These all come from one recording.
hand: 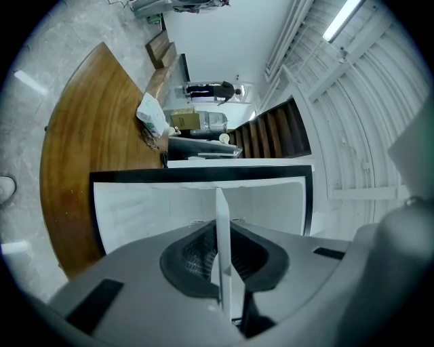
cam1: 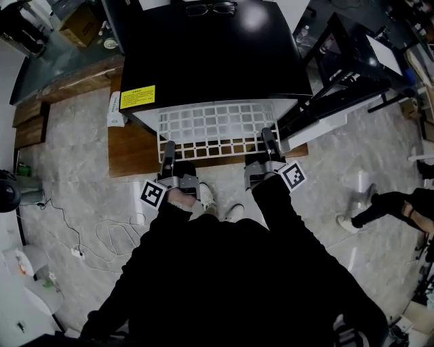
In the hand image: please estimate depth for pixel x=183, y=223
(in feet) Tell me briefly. The depth is 1.1ft.
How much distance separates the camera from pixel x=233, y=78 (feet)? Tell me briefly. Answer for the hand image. The depth is 8.0ft.
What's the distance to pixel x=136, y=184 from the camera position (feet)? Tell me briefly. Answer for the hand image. Approximately 0.5ft.
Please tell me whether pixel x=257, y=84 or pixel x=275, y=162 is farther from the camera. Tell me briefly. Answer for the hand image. Pixel x=257, y=84 is the farther one.
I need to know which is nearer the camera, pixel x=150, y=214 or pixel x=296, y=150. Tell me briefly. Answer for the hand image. It looks like pixel x=150, y=214 is nearer.
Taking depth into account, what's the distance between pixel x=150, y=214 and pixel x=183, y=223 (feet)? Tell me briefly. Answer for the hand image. Around 0.4ft.
